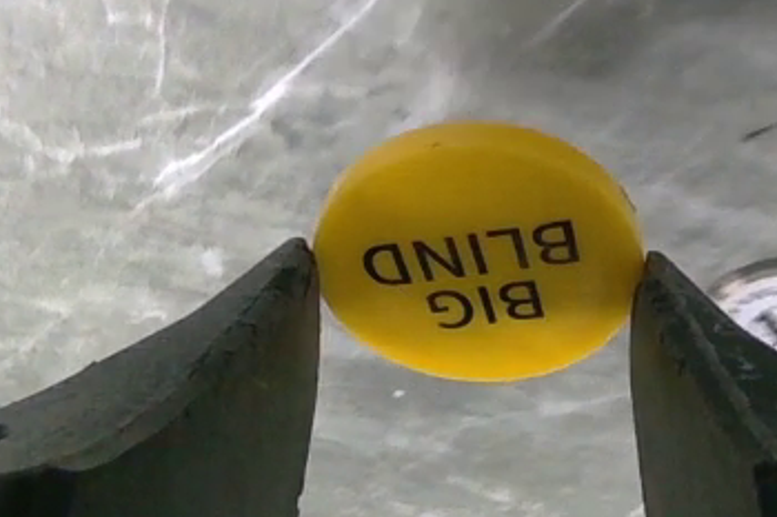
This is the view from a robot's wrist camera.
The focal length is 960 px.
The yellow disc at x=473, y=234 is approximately 4.8 cm in width.
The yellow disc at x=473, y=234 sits 13.9 cm from the camera.
